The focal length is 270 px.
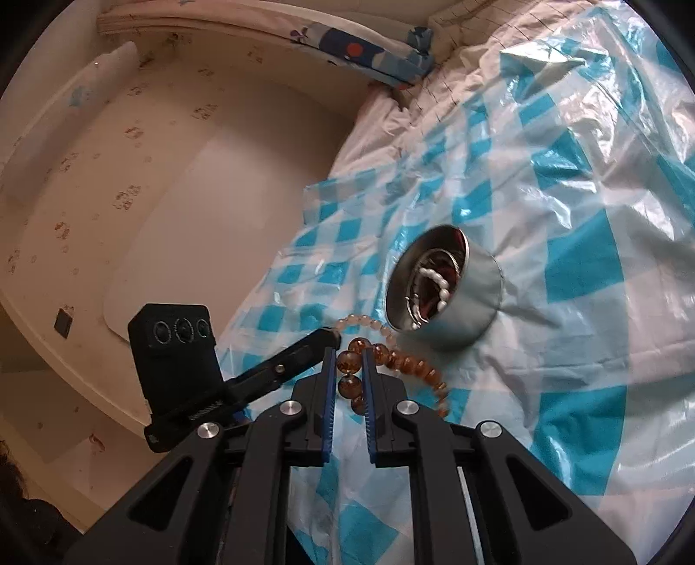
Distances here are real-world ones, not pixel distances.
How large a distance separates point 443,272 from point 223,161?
1.017 metres

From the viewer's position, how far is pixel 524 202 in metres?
0.186

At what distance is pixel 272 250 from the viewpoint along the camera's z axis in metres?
0.912

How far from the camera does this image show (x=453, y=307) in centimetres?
17.2

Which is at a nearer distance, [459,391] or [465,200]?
[459,391]

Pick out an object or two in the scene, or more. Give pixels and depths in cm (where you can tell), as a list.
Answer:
- amber bead bracelet (408,363)
- patterned pillow (361,48)
- pink bracelet (361,322)
- wall (174,174): 80.4 cm
- round metal tin (474,300): 17.4 cm

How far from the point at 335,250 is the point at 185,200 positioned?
685 millimetres

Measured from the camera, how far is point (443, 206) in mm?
309

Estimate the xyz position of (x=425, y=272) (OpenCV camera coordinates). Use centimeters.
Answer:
(6.9, -1.8, 23.1)

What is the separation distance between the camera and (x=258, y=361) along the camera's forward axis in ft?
1.535

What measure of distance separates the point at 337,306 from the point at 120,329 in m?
0.813

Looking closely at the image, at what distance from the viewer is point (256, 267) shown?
88.6cm

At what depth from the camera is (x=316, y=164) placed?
101.8cm

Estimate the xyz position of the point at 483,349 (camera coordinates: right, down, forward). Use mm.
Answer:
(97, 41, 172)

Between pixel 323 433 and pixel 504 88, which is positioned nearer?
pixel 323 433

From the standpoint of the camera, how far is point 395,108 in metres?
0.679

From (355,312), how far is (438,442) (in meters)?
0.329

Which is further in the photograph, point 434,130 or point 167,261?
point 167,261
